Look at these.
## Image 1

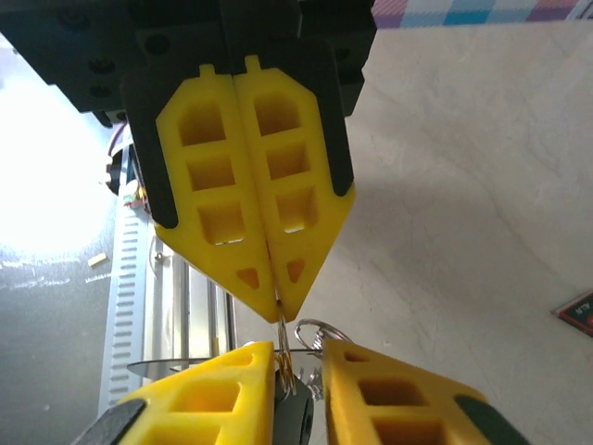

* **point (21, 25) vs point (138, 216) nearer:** point (21, 25)
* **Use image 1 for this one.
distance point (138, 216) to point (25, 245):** 5.2 inches
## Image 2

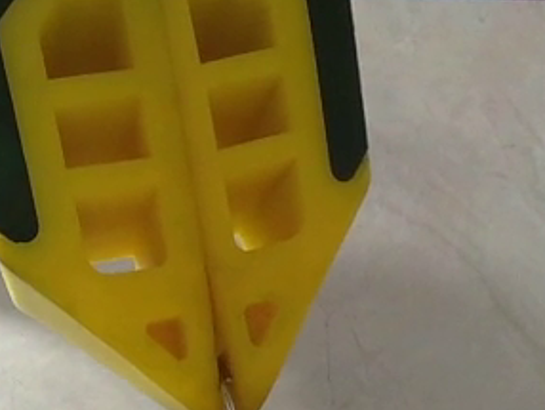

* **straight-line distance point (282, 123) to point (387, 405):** 13.8 inches
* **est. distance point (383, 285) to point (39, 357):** 8.6 inches
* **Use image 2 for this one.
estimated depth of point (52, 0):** 3.4 inches
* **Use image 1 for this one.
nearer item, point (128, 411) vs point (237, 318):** point (128, 411)
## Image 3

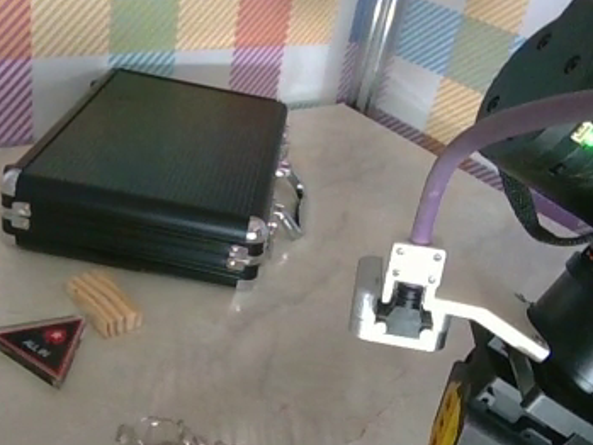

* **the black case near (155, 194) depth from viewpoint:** 20.4 inches
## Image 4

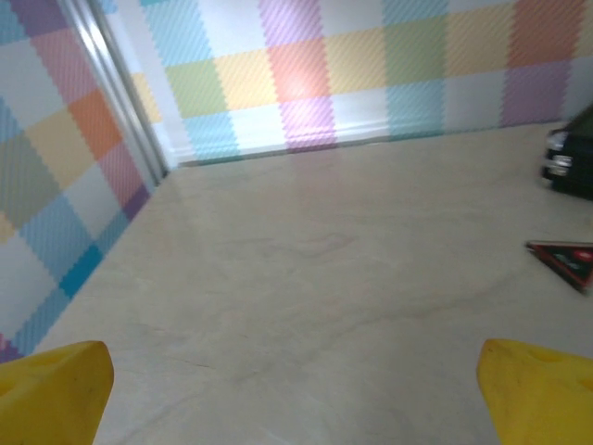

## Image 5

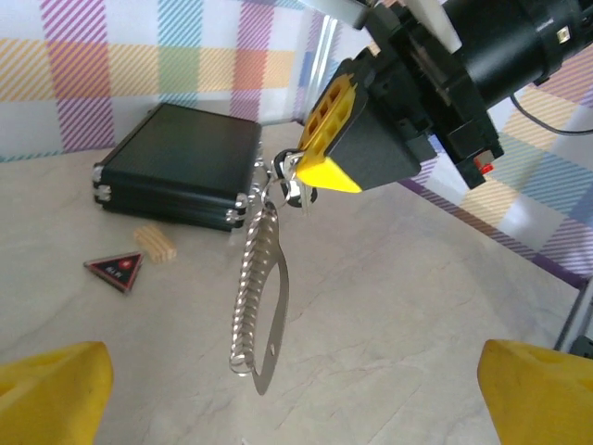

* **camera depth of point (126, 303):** 15.4 inches
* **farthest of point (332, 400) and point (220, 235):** point (220, 235)
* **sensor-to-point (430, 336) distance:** 17.8 inches
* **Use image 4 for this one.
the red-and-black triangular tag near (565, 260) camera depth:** 12.5 inches
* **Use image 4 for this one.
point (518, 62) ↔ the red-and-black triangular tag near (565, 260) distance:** 13.9 inches
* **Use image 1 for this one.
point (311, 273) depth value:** 3.6 inches
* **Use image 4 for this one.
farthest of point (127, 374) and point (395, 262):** point (395, 262)
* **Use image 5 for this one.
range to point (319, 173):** 8.1 inches
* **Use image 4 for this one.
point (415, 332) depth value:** 11.7 inches
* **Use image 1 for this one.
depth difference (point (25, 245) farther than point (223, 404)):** 13.9 inches
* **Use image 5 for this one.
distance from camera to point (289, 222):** 22.9 inches
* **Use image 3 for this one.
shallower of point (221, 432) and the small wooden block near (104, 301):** point (221, 432)
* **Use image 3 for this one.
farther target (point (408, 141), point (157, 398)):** point (408, 141)
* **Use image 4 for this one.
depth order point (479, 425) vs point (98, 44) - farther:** point (98, 44)
